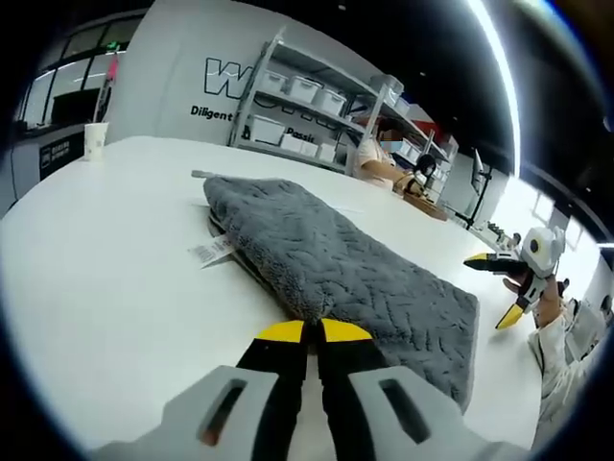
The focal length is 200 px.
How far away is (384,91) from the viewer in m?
2.076

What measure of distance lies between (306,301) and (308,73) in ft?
9.578

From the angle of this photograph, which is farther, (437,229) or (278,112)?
(278,112)

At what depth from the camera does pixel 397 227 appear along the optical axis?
502 millimetres

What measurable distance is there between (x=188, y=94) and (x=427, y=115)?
15.567 ft

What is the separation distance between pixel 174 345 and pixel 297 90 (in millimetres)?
2206

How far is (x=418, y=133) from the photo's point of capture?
2.884 metres

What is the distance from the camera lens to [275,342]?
0.268 ft

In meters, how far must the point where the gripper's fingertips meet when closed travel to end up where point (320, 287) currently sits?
0.021

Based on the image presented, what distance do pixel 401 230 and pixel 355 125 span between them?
2164 millimetres

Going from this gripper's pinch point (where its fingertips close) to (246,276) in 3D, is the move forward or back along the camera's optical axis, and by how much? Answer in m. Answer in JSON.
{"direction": "forward", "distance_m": 0.040}

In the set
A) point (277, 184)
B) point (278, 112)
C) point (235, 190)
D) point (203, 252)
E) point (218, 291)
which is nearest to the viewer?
point (218, 291)

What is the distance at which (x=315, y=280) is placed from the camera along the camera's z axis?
143mm

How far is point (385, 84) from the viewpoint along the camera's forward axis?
6.647 ft

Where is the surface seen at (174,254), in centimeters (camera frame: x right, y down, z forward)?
(-12.0, 2.1, 14.9)

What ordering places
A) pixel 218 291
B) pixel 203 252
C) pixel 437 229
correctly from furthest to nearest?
pixel 437 229
pixel 203 252
pixel 218 291

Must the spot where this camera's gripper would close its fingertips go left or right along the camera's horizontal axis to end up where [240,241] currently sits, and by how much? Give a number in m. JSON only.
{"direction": "left", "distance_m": 0.057}

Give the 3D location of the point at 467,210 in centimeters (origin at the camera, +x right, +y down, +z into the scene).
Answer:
(162.2, -20.7, 162.3)

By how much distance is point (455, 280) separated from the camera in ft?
1.011

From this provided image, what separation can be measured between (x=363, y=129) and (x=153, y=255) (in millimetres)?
2625

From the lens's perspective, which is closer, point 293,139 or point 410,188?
point 410,188

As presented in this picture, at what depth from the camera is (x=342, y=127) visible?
264.4cm

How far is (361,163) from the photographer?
4.577 ft

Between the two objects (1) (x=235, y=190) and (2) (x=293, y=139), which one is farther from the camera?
(2) (x=293, y=139)

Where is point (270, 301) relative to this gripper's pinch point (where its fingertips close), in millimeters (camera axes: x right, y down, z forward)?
(-29, 4, 25)

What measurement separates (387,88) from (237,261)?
9.841 feet

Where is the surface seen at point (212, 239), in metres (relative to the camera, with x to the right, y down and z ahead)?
(-0.102, 0.009, 0.193)
